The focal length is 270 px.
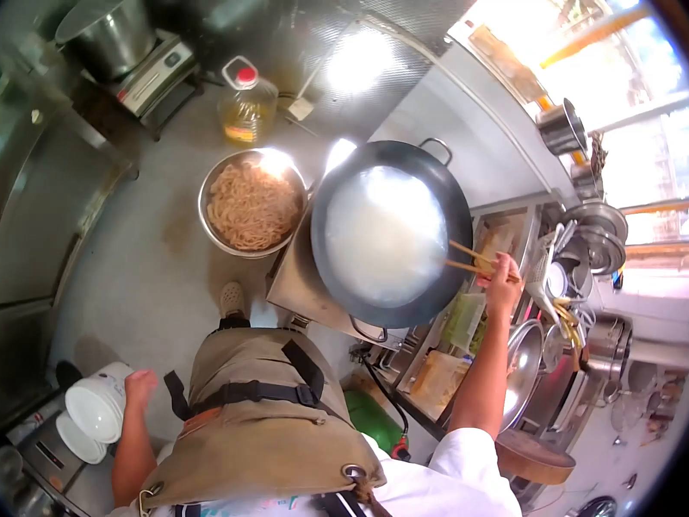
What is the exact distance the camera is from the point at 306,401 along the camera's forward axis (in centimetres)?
31.9

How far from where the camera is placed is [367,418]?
1.027 metres

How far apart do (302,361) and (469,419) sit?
0.300 meters

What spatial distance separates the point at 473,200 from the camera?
1.067 metres

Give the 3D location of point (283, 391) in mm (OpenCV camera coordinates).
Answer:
(-79, 183, 324)

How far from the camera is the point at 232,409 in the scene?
0.258 metres

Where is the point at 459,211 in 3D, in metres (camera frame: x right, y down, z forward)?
(0.299, -0.118, 0.636)

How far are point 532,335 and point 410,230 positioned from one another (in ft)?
1.808

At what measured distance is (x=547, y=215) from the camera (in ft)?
2.668

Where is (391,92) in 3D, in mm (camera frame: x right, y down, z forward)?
(177, -580, 797)

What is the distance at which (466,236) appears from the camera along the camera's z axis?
64.0 centimetres

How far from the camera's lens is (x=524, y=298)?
0.781 m

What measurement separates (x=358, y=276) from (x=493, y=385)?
388 millimetres

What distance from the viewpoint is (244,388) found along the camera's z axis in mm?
315

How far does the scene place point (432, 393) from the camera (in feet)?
2.951

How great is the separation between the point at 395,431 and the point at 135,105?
1.780m
